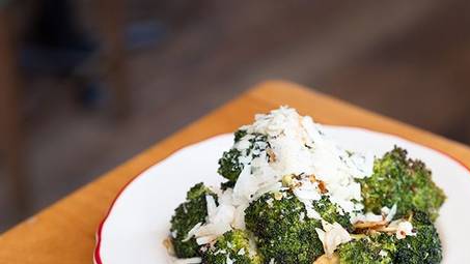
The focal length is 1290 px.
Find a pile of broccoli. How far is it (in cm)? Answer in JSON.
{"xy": [302, 245], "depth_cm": 72.1}
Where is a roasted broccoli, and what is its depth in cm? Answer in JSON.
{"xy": [285, 234], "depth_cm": 71.9}
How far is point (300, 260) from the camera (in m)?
0.72
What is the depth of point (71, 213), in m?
0.85
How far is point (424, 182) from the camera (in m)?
0.80
